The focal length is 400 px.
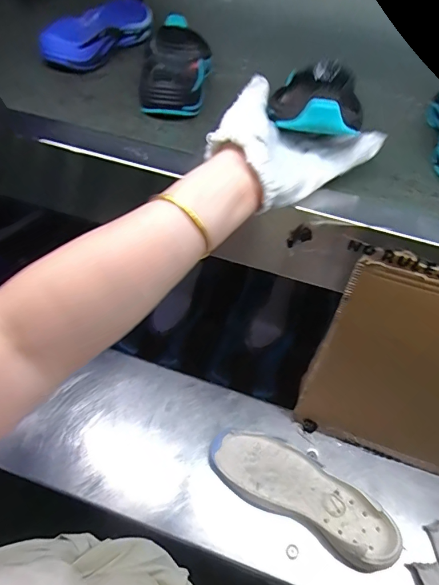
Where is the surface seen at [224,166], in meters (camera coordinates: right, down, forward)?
(0.004, -0.100, 0.319)

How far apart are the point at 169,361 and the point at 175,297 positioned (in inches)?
5.21

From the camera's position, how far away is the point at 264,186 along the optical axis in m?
0.322

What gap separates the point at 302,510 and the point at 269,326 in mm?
340

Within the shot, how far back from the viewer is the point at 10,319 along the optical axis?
246 mm

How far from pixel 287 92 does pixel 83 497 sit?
60.7cm

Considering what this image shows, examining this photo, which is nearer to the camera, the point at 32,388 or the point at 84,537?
the point at 32,388

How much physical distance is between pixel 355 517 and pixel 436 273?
40.3 cm

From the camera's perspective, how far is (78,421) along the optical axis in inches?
26.01

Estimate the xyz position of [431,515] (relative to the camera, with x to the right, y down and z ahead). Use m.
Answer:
(0.320, 0.336, 0.605)

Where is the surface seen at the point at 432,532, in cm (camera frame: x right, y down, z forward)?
(31.1, 35.1, 58.6)

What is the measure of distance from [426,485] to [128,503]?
1.514ft

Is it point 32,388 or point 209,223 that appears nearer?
point 32,388

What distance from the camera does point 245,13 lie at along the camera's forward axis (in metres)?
0.673

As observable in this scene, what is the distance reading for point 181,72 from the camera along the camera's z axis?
477 mm

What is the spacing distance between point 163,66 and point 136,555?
542mm

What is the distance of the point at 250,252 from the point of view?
789 mm

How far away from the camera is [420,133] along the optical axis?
1.523 ft

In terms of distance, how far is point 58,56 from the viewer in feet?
1.591

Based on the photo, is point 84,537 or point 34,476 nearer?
point 84,537

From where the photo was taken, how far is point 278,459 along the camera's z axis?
0.626 meters

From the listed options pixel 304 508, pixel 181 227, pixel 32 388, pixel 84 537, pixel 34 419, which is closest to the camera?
pixel 32 388

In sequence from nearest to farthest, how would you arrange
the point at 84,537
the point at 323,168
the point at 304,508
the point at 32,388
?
1. the point at 32,388
2. the point at 323,168
3. the point at 84,537
4. the point at 304,508
